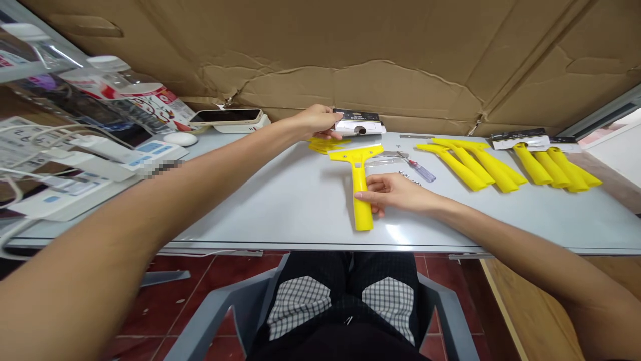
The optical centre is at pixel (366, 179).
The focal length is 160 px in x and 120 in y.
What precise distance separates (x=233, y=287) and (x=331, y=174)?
1.468 feet

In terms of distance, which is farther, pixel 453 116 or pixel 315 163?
pixel 453 116

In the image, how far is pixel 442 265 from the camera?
97.0 centimetres

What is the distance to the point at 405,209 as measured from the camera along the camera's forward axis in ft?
0.741

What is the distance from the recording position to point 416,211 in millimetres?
226

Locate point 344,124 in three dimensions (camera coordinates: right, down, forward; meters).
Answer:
(-0.049, -0.161, 0.356)

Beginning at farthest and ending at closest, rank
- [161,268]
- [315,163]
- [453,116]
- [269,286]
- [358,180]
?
[161,268], [269,286], [453,116], [315,163], [358,180]

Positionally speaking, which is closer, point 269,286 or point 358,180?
point 358,180

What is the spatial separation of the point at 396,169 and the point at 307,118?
214mm

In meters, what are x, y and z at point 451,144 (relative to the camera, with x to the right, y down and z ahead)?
(0.213, -0.115, 0.404)

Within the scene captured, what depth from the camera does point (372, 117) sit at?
38.4 centimetres

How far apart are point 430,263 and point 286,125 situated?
3.850 feet

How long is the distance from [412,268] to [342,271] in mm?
216

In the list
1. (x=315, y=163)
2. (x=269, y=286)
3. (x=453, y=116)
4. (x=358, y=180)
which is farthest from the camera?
(x=269, y=286)

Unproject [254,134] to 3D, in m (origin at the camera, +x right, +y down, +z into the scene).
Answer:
(-0.159, -0.083, 0.227)

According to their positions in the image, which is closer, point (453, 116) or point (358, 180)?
point (358, 180)

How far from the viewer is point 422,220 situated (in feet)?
0.915

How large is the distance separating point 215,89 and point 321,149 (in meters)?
0.314

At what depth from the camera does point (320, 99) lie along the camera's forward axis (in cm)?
40.3

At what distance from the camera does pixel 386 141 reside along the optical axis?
423mm

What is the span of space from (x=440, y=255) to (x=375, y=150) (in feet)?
3.562

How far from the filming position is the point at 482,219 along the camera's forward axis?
0.221 metres

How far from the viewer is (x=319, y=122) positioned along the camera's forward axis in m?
0.281
